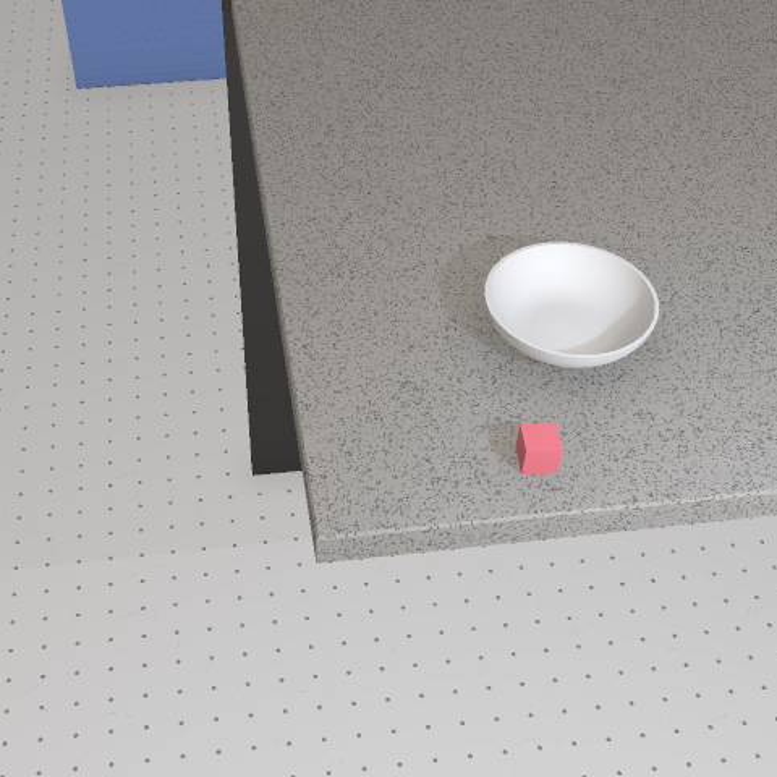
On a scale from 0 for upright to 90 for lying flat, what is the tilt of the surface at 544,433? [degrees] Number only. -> 90
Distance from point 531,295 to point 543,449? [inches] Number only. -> 7.0
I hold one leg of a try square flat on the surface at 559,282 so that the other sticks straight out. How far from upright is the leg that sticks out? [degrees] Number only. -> 36
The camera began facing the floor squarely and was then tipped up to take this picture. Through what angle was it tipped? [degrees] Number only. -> 43
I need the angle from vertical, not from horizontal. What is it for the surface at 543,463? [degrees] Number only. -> 0
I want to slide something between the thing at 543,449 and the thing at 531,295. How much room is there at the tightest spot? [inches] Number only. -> 2.2
